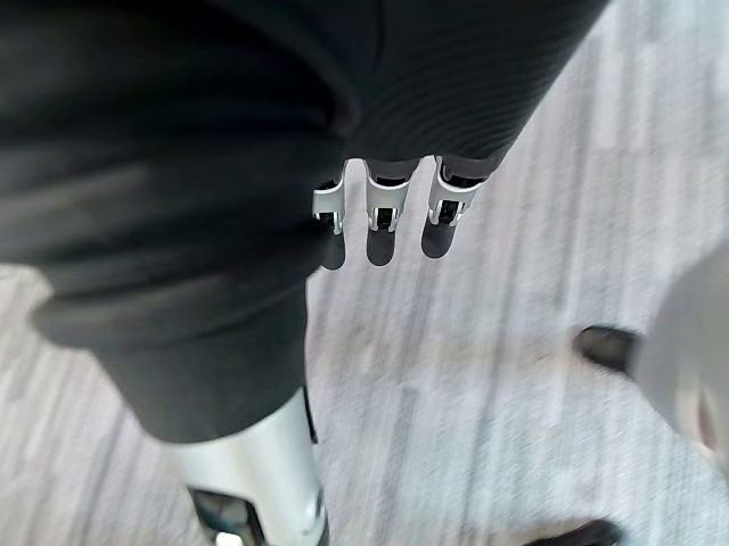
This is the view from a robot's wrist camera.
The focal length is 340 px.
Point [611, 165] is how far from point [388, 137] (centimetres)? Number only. 65.1
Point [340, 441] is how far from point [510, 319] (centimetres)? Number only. 34.8
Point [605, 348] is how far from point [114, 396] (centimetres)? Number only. 94.6
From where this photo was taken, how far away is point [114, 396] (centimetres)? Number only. 76.1
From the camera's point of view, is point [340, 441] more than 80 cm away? no
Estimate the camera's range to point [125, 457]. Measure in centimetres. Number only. 71.4
